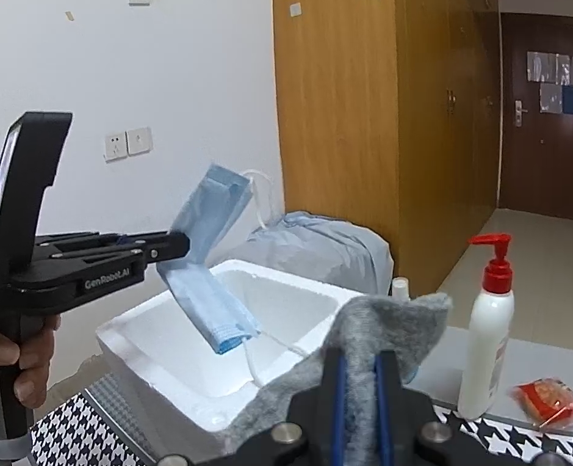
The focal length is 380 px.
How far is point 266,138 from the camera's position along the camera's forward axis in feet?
5.414

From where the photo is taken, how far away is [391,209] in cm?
145.2

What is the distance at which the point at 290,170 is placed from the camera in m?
1.728

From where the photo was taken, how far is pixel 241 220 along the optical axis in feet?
5.277

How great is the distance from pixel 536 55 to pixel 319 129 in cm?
272.0

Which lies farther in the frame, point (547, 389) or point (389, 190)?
point (389, 190)

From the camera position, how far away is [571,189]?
2805 millimetres

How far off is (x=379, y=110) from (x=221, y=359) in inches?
47.75

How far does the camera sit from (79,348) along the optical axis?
1084mm

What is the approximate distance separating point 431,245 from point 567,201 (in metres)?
2.224

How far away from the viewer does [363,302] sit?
4.67 inches

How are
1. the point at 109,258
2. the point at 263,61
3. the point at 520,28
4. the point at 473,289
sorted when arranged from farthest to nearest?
the point at 520,28 → the point at 473,289 → the point at 263,61 → the point at 109,258

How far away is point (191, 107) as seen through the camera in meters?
1.318

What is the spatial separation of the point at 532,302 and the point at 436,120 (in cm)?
115.0

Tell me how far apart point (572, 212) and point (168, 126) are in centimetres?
354.0

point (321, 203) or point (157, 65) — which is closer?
point (157, 65)

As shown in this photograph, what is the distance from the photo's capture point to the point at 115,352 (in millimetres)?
258

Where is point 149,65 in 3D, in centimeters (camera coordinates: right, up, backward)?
(-49.6, 57.5, -114.8)

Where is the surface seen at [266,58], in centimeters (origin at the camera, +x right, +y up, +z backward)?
(-11.5, 77.9, -155.3)

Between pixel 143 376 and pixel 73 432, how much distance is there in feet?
0.911

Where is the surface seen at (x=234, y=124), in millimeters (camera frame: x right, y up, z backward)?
(-224, 445, -1494)

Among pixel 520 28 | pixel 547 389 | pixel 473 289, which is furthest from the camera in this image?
pixel 520 28

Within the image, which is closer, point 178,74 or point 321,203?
point 178,74
